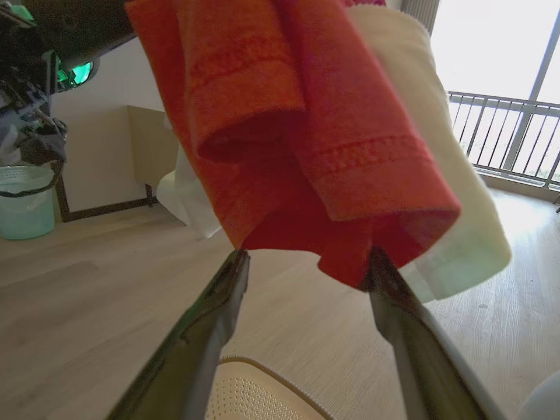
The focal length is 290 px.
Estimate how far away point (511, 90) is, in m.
2.78
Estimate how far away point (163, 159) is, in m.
1.30
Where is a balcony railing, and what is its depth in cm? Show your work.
Position in the image: (521, 136)
Edges: (529, 182), (540, 102)
Apparent span = √((540 − 529)² + (182 − 102)²) = 81 px
True span ≈ 76.5 cm
Depth = focal length × true span / apparent span = 290 × 76.5 / 81 = 273.9 cm
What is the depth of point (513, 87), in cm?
276.6
